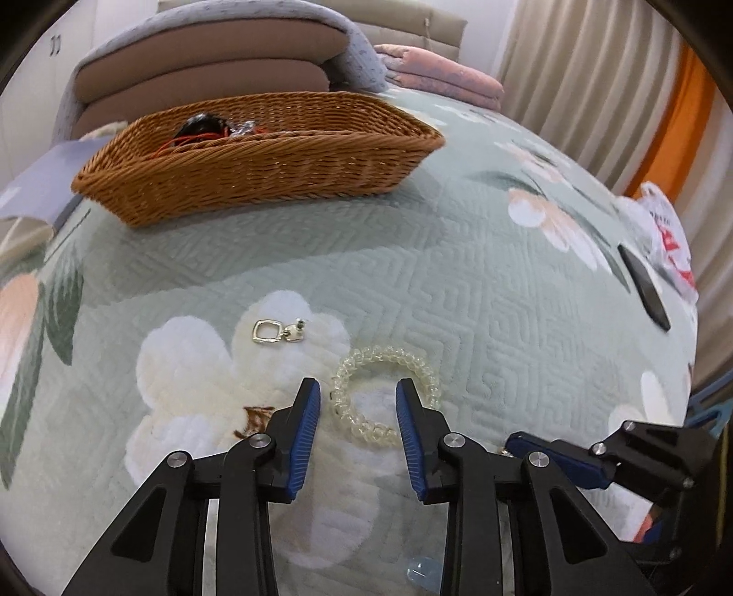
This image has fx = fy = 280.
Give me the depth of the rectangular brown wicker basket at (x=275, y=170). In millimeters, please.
Its depth is about 163mm.
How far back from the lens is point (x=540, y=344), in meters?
0.155m, roughly.
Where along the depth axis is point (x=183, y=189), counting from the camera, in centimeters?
The depth is 14.6cm.
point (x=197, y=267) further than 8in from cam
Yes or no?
no
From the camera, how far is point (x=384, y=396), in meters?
Somewhere near 0.123m.
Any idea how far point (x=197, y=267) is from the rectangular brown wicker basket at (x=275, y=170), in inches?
The distance is about 3.1in.
